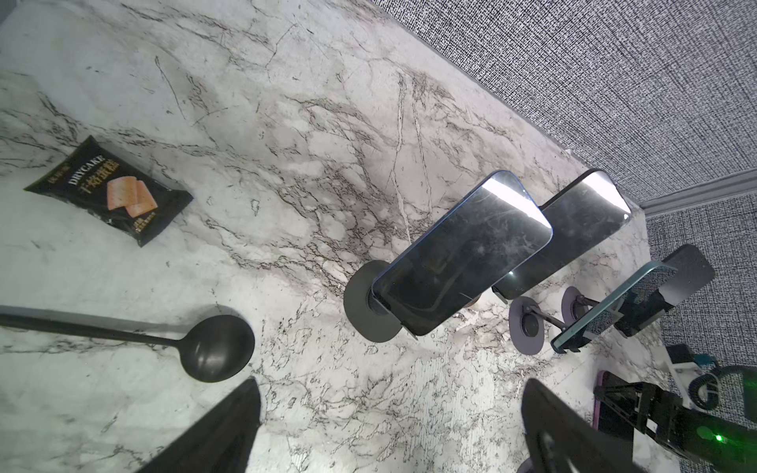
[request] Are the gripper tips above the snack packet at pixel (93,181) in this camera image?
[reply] No.
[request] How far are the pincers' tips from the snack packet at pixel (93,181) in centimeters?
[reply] The snack packet at pixel (93,181) lies roughly 24.9 cm from the fingertips.
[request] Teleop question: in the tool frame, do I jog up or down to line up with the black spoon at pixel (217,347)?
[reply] In gripper coordinates, pointing straight at the black spoon at pixel (217,347) requires the gripper to move down.
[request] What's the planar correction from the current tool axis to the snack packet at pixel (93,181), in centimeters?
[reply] Aligning the claw with the snack packet at pixel (93,181) in the gripper's frame takes 21.1 cm to the left and 3.8 cm up.
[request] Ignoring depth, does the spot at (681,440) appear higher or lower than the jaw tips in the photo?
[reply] In the photo, the spot at (681,440) appears lower than the jaw tips.
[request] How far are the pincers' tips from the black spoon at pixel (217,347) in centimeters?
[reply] The black spoon at pixel (217,347) lies roughly 17.5 cm from the fingertips.
